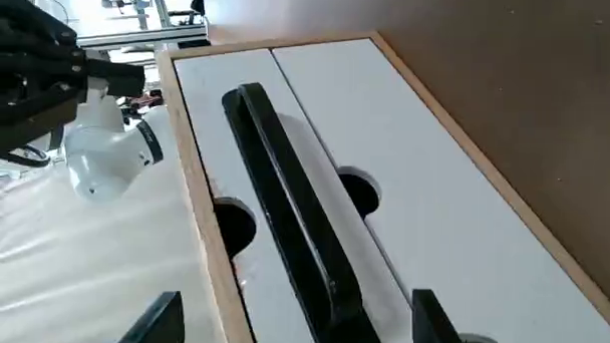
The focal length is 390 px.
How far away along the pointing direction is the drawer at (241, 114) from the gripper fingertips?
1: 118mm 2: 63mm
=> 1: 118mm
In the gripper's camera frame: up or down to point at the drawer?
1: down 2: up
=> 2: up
Need the left-right offset of the drawer wrt the fingertips.
1: 47mm left 2: 47mm right
=> 1: 47mm left
